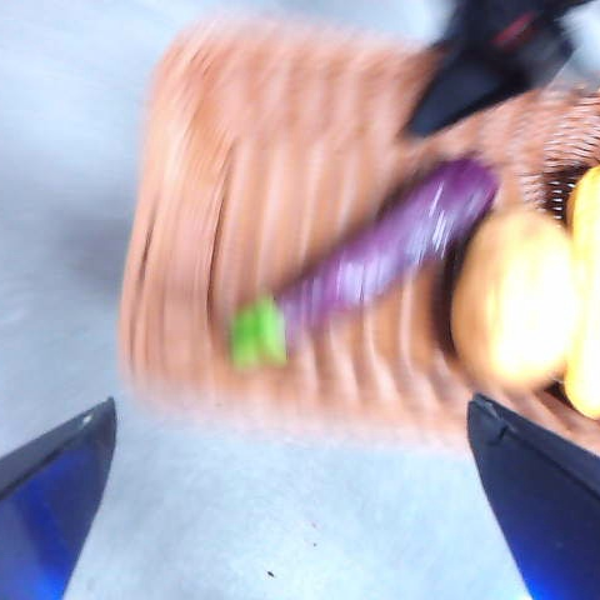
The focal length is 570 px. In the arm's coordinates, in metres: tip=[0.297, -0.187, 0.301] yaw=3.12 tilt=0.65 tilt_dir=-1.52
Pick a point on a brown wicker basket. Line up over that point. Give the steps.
Brown wicker basket: at (263, 200)
Where the gripper would land: (315, 452)
Gap right in the picture ≈ -0.028 m
Gap up in the picture ≈ 0.145 m
Picture right, in the arm's axes = (cos(yaw), sin(yaw)) = (cos(3.12), sin(3.12)) = (-1.000, 0.022)
Picture up, in the arm's axes = (-sin(yaw), cos(yaw)) = (-0.022, -1.000)
Move = gap right × picture right + gap up × picture up = -0.028 × (-1.000, 0.022) + 0.145 × (-0.022, -1.000) = (0.025, -0.146) m
Target = tip + move = (0.297, -0.187) + (0.025, -0.146) = (0.322, -0.333) m
Distance to move = √(0.025² + (-0.146)²) = 0.148 m
Already lined up (within 0.02 m)? 0.148 ≥ 0.02, so no
